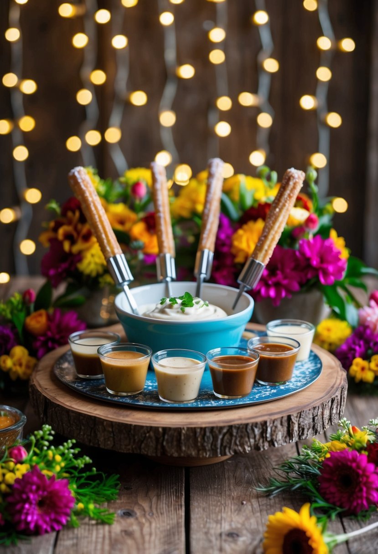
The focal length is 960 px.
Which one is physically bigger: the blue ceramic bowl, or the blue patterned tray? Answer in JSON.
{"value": "blue patterned tray"}
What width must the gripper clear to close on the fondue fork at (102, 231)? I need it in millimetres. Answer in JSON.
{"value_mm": 23}
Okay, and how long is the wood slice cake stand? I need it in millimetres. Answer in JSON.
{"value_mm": 335}
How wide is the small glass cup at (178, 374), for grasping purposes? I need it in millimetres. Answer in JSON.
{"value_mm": 61}
